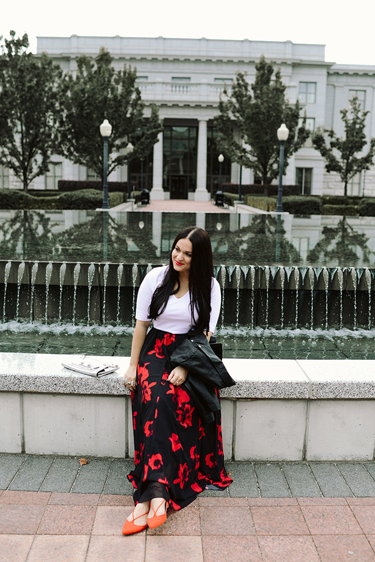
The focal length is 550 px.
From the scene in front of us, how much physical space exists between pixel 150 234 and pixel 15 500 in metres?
9.21

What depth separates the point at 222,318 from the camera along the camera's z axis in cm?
791

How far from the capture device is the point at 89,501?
344 cm

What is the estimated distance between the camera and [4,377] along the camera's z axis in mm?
3881

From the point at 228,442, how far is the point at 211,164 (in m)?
49.7

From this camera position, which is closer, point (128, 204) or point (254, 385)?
point (254, 385)

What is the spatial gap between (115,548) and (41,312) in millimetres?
5458

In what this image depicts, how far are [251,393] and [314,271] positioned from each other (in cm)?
431

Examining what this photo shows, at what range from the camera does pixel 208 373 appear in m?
3.59

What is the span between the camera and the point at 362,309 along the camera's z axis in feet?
26.6

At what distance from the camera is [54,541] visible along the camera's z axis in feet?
9.93

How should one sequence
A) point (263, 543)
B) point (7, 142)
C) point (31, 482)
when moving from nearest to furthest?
point (263, 543)
point (31, 482)
point (7, 142)

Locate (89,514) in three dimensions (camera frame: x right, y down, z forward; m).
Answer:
(-0.59, 1.40, 3.29)

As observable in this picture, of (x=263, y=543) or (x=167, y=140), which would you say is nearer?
(x=263, y=543)

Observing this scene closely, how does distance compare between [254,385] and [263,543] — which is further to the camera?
[254,385]

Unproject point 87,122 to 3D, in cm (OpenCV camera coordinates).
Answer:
(-529, -836, 2884)

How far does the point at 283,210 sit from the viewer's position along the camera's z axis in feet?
85.3

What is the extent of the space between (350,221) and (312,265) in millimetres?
12190

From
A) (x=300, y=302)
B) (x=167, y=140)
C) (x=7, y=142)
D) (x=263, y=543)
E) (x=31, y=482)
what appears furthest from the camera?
(x=167, y=140)

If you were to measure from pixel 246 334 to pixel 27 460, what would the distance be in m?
4.27

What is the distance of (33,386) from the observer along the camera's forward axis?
3.90 m

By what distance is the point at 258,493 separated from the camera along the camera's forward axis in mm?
3600

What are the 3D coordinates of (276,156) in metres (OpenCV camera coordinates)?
(5.34, -7.51, 32.94)
